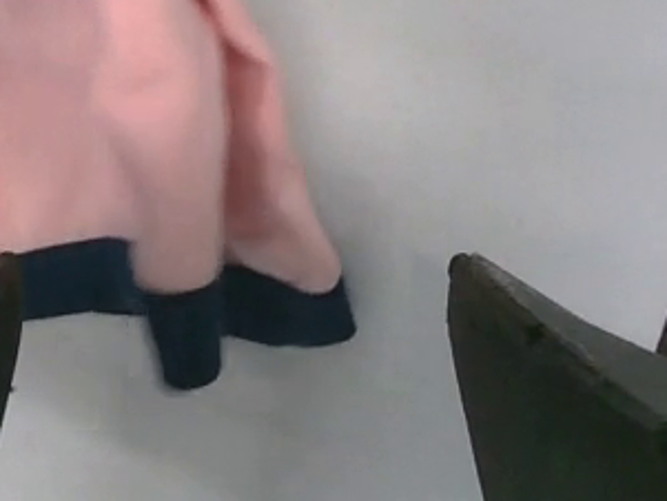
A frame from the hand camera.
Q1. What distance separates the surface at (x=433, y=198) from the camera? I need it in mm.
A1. 176 mm.

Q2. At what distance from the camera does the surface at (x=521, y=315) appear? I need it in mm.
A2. 116 mm.

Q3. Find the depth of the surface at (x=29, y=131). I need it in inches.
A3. 7.5 in.

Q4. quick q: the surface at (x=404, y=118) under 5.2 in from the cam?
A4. No.

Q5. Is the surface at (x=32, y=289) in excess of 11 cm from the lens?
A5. Yes.

